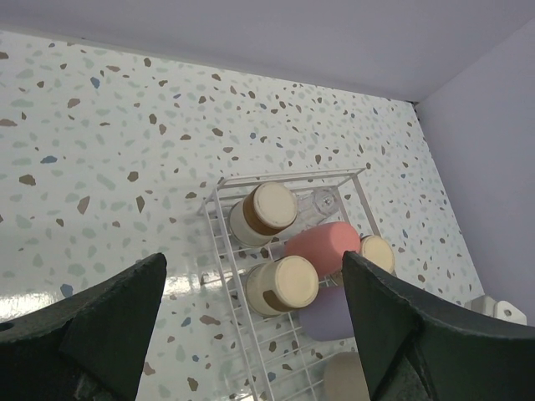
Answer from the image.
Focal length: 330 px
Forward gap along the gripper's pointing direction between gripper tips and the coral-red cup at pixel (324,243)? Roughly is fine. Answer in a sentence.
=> In the gripper's forward direction, the gap from the tips to the coral-red cup at pixel (324,243) measures 17 cm.
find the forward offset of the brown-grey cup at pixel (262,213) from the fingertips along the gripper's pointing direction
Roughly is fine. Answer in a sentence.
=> In the gripper's forward direction, the gap from the tips to the brown-grey cup at pixel (262,213) measures 19 cm.
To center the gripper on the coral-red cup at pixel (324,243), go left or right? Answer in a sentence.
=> The lateral correction needed for the coral-red cup at pixel (324,243) is to the right.
